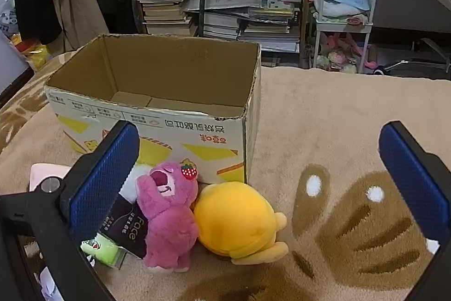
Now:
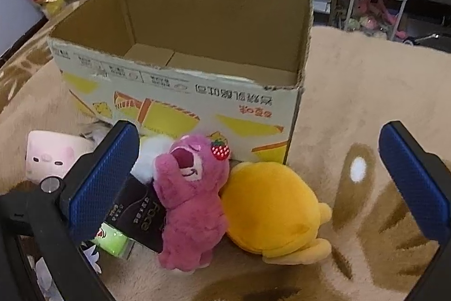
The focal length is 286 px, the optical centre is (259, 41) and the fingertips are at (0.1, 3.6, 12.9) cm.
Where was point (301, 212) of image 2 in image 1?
[258, 219]
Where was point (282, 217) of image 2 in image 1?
[243, 223]
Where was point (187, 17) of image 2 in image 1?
[159, 66]
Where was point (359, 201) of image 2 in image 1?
[316, 212]
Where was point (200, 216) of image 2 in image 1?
[175, 223]
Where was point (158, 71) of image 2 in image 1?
[136, 110]
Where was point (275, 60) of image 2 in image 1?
[233, 99]
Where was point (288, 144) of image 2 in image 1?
[245, 165]
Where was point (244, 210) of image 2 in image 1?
[212, 220]
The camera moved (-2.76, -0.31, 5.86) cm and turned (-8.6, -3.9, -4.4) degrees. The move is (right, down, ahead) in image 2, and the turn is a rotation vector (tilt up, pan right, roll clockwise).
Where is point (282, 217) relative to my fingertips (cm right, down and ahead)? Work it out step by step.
Match in image 1: (243, 223)
Lens distortion: too large to triangulate
Depth ~ 18.3 cm
Right of the camera ~ 1.7 cm
Down from the camera ~ 13.1 cm
Offset = (right, down, depth) - fingertips = (1.7, 13.1, 18.3) - (0.1, 3.6, 12.9) = (1.6, 9.5, 5.4) cm
Between the fingers? no
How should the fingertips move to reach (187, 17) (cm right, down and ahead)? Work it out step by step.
Match in image 1: (159, 66)
Lens distortion: small
Corrected for the turn = (159, 66) rotated by (8.6, 3.9, 4.4) degrees = (180, 16)
Parallax in x = 180 - 187 = -7 px, too small to triangulate
Depth ~ 34.5 cm
Right of the camera ~ -9.0 cm
Down from the camera ~ -3.0 cm
Offset = (right, down, depth) - fingertips = (-9.0, -3.0, 34.5) - (0.1, 3.6, 12.9) = (-9.1, -6.6, 21.6) cm
Between the fingers? no
